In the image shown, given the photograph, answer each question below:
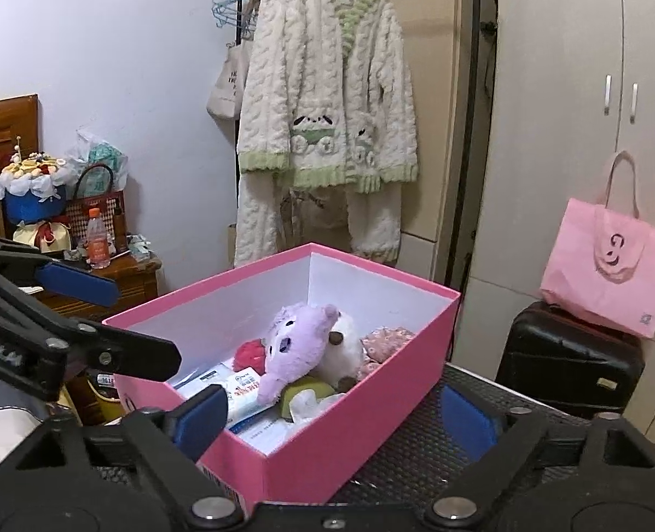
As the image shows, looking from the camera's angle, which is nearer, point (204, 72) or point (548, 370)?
point (548, 370)

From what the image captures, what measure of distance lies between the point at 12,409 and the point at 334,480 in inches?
27.88

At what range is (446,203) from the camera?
4.182 feet

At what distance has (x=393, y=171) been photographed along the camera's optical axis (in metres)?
1.178

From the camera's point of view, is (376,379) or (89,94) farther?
(89,94)

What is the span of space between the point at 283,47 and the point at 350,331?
31.55 inches

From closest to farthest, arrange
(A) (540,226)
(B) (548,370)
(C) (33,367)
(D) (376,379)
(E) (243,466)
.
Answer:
(C) (33,367), (E) (243,466), (D) (376,379), (B) (548,370), (A) (540,226)

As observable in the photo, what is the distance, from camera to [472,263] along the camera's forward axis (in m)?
1.136

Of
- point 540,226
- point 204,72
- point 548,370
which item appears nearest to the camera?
point 548,370

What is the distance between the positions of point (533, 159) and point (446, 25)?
0.521 m

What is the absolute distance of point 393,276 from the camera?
45.0cm

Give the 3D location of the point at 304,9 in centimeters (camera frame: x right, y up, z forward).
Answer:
(-6.1, 66.6, 90.6)

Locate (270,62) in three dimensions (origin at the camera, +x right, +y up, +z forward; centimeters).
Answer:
(-14.0, 50.5, 91.3)

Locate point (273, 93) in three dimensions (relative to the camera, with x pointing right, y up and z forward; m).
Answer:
(-0.130, 0.421, 0.930)

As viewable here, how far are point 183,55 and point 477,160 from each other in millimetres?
1089

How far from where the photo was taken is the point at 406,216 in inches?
53.95

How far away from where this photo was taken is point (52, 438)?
70 mm

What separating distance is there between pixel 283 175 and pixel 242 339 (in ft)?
2.255

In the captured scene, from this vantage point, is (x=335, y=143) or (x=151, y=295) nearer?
(x=335, y=143)

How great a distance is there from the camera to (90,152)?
111.2 centimetres

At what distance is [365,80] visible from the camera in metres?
1.086

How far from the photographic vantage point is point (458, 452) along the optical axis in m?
0.338

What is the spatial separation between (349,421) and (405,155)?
1023 mm
